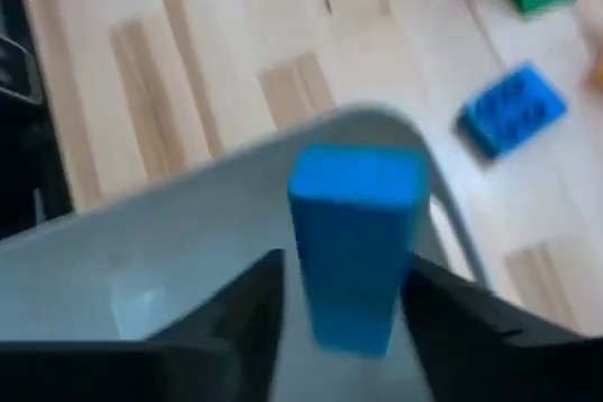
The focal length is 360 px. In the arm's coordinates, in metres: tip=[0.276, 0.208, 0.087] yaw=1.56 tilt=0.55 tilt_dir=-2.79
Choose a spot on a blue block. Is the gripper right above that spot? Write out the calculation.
Blue block: at (357, 191)
Going straight down, the gripper lands at: (348, 264)
Gap right in the image ≈ 0.008 m
Gap up in the image ≈ 0.014 m
Image right, in the arm's axes = (cos(yaw), sin(yaw)) = (cos(1.56), sin(1.56)) = (0.011, 1.000)
Image up, in the arm's axes = (-sin(yaw), cos(yaw)) = (-1.000, 0.011)
Move = gap right × image right + gap up × image up = 0.008 × (0.011, 1.000) + 0.014 × (-1.000, 0.011) = (-0.014, 0.008) m
New position = tip + move = (0.276, 0.208) + (-0.014, 0.008) = (0.262, 0.216) m
Distance to move = √((-0.014)² + 0.008²) = 0.016 m
Lined up (within 0.02 m)? 0.016 < 0.02, so yes
